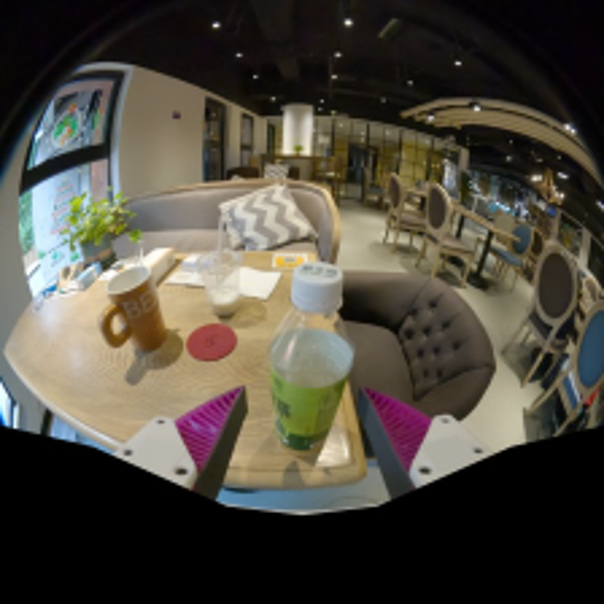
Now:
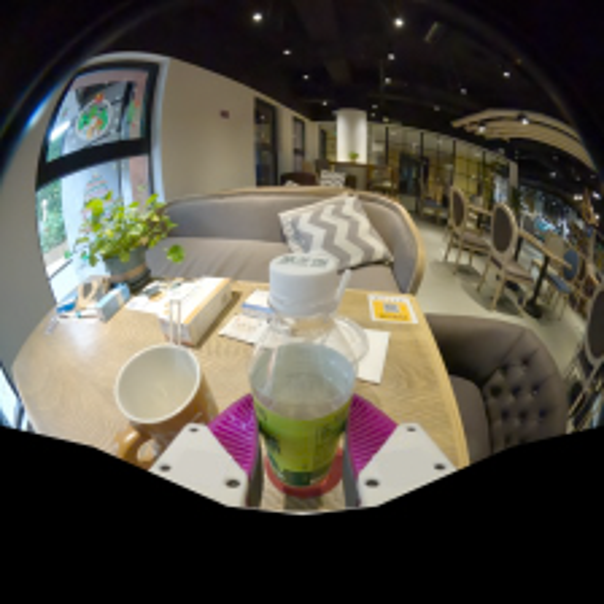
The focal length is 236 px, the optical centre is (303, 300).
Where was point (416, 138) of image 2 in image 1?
[363, 129]
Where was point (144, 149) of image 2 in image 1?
[104, 154]
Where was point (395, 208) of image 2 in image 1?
[320, 193]
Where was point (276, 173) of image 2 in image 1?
[223, 169]
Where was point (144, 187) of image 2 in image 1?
[104, 189]
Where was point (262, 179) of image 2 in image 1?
[210, 175]
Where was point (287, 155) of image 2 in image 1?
[234, 150]
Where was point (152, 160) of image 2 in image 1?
[111, 163]
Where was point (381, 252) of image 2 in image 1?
[306, 230]
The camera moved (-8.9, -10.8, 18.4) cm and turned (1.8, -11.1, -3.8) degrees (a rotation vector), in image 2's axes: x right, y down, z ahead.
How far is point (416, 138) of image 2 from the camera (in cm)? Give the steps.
In image 1: (363, 129)
Lens distortion: too large to triangulate
Depth ≈ 425.3 cm
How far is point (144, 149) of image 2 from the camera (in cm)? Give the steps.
In image 1: (104, 154)
Lens distortion: too large to triangulate
Depth ≈ 125.5 cm
